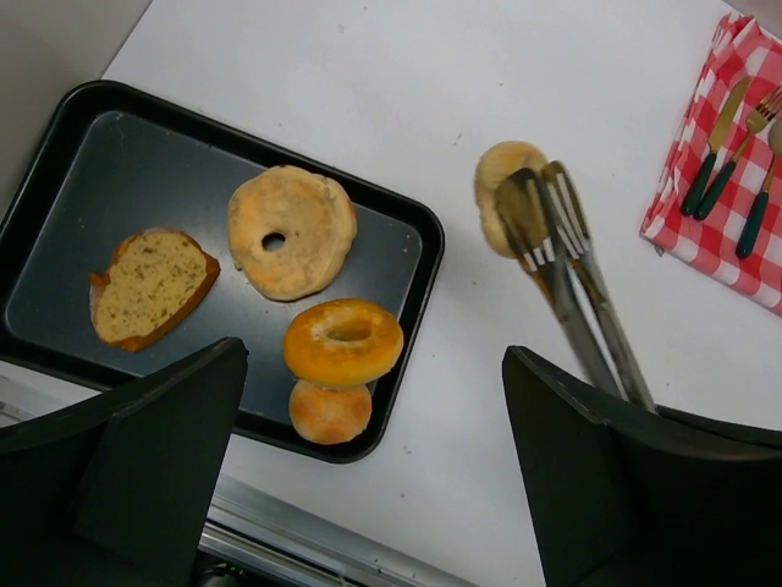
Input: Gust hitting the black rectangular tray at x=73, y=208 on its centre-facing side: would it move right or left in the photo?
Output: left
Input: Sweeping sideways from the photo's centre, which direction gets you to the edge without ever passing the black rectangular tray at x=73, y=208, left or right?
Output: right
